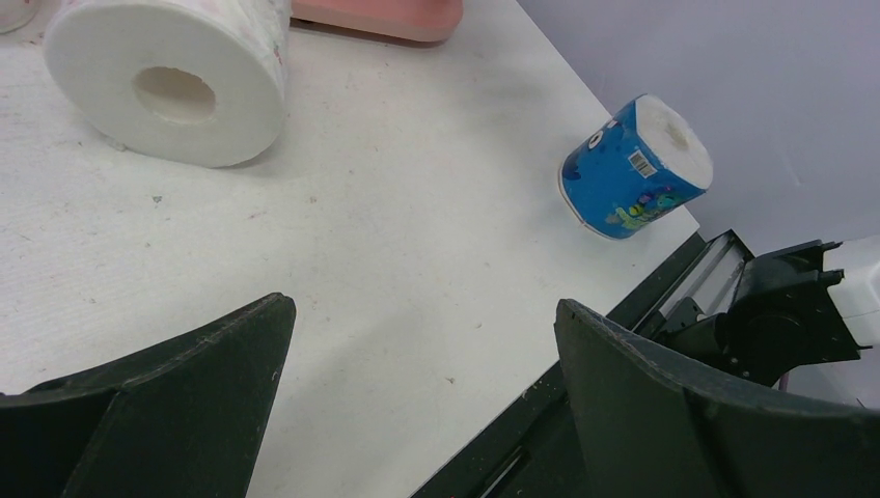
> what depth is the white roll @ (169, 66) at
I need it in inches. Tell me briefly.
The distance between the lens and the white roll @ (169, 66) is 8.7 in.
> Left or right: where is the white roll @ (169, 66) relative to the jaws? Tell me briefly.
With the gripper as reference, the white roll @ (169, 66) sits to the left.
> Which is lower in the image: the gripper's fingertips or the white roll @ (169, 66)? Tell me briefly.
In the image, the gripper's fingertips appear lower than the white roll @ (169, 66).
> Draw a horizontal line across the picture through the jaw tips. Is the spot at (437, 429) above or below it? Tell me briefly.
In the picture, the spot at (437, 429) is below the jaw tips.
